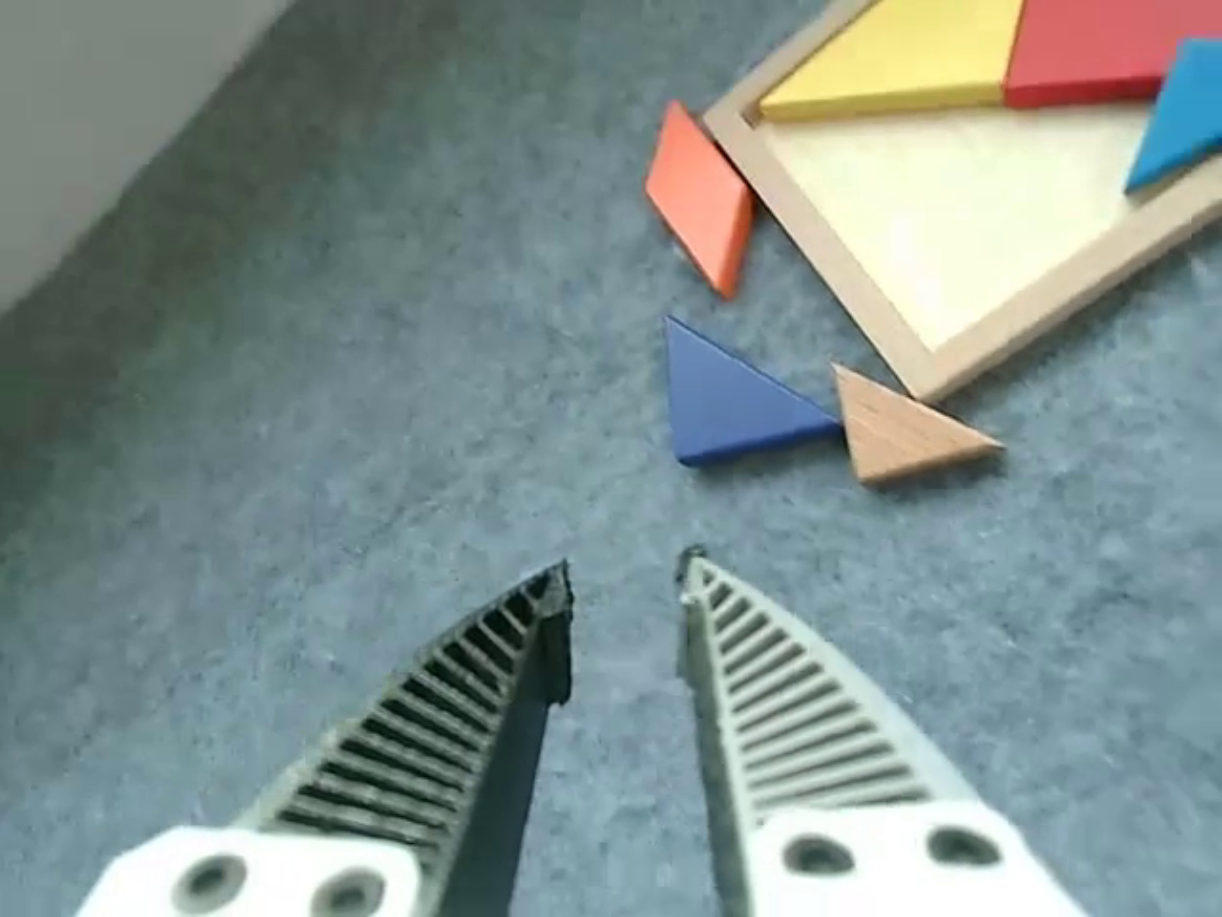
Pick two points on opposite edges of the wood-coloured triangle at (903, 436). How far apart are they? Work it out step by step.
Real size: about 2.1 cm
Edge pixels: (883, 481), (919, 403)
Apparent size = sqrt((919 - 883)^2 + (481 - 403)^2) = 86 px
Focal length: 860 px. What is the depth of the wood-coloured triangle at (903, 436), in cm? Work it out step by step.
Depth = focal length * real size / apparent size = 860 * 2.1 / 86 = 21.0 cm
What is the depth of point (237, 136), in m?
0.425
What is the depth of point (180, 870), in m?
0.072
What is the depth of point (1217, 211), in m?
0.191
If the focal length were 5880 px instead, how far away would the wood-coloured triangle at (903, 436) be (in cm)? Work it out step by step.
Depth = focal length * real size / apparent size = 5880 * 2.1 / 86 = 143.6 cm
